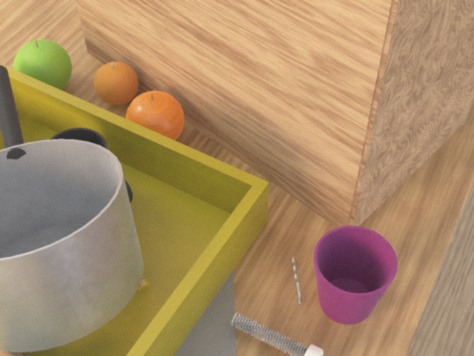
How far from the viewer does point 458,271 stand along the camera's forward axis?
190.5cm

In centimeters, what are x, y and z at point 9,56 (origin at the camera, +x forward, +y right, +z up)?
(104.4, -34.2, 18.2)

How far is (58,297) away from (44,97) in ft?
1.15

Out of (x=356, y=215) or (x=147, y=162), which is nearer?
(x=356, y=215)

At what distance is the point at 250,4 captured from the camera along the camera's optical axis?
0.71 metres

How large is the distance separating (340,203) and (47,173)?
0.33 m

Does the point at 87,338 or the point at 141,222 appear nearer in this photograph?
the point at 87,338

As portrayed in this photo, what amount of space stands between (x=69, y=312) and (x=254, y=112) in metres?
0.32

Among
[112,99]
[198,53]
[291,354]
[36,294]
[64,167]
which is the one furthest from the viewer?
[112,99]

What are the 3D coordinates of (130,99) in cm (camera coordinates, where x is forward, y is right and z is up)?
(95.8, -14.7, 10.9)

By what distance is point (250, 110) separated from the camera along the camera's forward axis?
2.696 feet

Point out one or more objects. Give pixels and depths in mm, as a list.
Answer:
- bolt (273, 337): 720 mm

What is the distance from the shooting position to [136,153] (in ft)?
2.84

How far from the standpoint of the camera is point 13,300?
614 millimetres

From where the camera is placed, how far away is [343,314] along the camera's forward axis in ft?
2.39

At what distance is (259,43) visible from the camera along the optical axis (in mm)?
736

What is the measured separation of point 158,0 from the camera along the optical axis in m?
0.83

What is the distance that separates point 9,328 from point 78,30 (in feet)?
1.90
